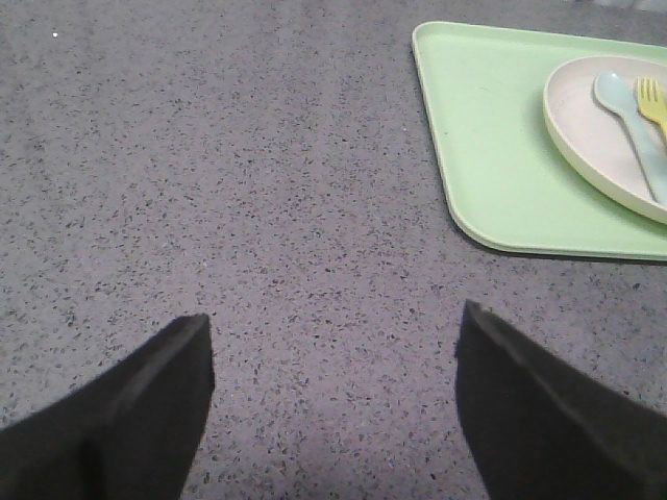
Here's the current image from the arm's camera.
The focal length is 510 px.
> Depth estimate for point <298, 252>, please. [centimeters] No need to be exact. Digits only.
30
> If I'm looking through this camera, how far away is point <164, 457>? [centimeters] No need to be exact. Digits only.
9
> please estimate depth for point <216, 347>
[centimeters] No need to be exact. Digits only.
26
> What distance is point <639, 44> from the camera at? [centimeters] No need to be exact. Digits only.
51
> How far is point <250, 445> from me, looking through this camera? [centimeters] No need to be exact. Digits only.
23
